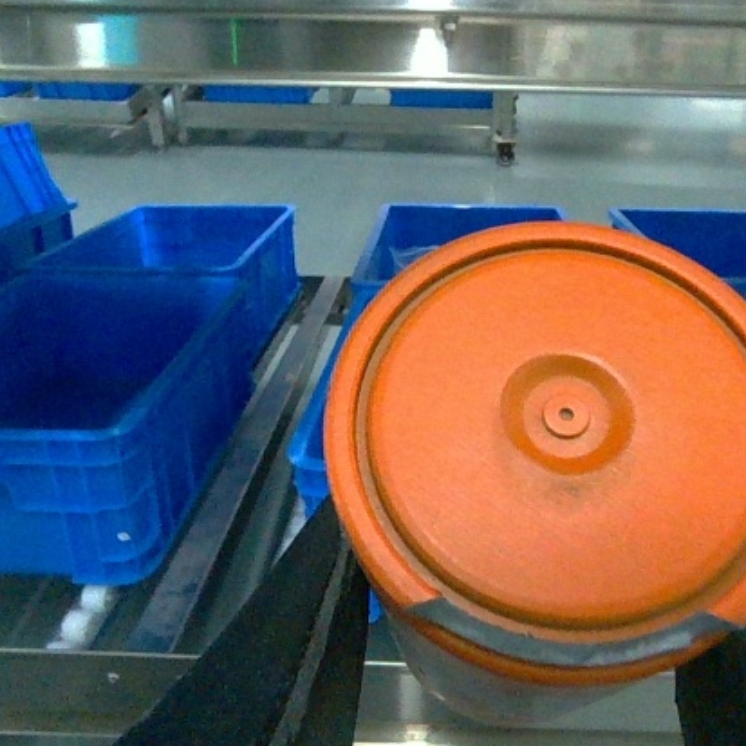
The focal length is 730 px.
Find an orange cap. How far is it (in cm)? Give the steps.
Position in the image: (573, 461)
Edges: (463, 239), (675, 662)
Size in pixels = √((675 - 463)² + (662 - 239)²) = 473 px
Physical size ≈ 4.1 cm
Depth = focal length · physical size / size in pixels = 730 · 4.1 / 473 = 6.3 cm
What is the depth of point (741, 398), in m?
0.07
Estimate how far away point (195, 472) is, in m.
0.76
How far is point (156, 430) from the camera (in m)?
0.67
